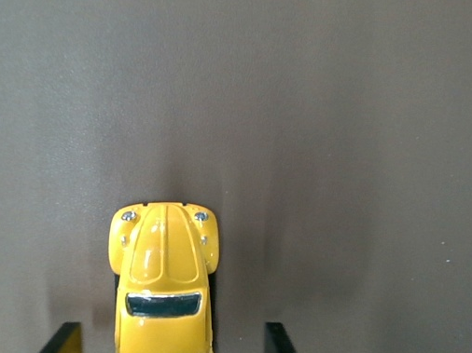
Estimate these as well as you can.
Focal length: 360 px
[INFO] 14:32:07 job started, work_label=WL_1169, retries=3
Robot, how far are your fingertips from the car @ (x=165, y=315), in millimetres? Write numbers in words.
Twenty-eight millimetres.

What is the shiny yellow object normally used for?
Playing with, as a toy

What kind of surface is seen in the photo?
A plain, smooth grey surface

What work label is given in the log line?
WL_1169

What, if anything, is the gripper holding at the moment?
The gripper doesn't appear to be holding anything.

